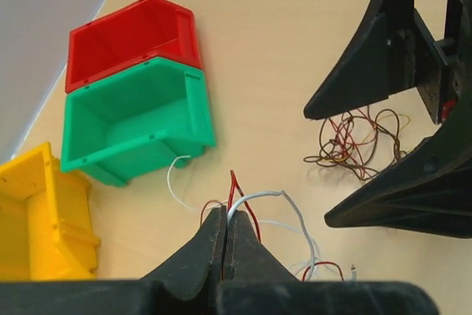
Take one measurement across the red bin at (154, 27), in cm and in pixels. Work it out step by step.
True size ≈ 18.3 cm
Edges: (68, 51), (194, 28)
Apparent size = √((194 − 68)² + (51 − 28)²) = 128 px
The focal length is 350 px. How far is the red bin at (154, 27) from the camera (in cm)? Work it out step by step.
Distance = focal length × true size ÷ apparent size = 350 × 18.3 ÷ 128 = 50.0 cm
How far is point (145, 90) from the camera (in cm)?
47.4
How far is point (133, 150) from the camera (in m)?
0.41
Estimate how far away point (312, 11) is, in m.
0.50
